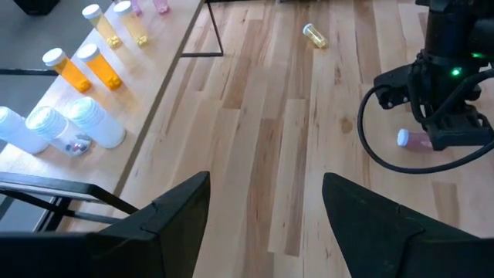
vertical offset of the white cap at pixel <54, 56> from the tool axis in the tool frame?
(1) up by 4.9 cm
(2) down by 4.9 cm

1

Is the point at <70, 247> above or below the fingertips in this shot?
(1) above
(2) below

2

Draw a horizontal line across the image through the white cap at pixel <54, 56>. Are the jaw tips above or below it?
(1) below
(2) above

1

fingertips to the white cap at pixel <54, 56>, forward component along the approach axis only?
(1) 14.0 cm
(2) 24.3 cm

2

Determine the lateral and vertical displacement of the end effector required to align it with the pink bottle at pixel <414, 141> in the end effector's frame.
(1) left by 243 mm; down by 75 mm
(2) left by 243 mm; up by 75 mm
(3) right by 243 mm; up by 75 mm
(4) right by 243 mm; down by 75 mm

4

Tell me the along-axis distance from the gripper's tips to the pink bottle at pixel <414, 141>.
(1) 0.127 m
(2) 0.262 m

2

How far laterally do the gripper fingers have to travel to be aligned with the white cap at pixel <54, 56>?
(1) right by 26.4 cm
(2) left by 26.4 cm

2

